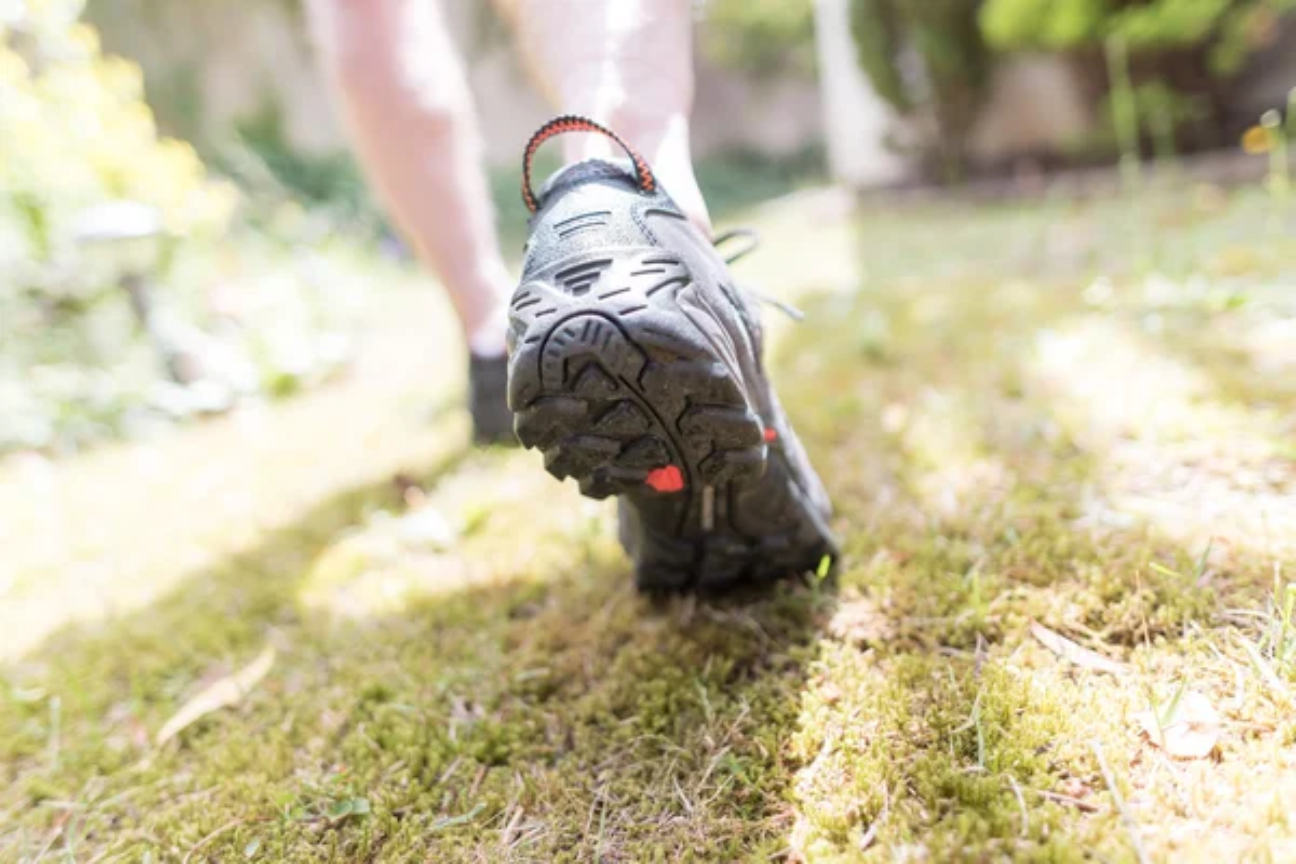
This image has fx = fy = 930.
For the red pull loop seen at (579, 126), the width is 1.6 inches.
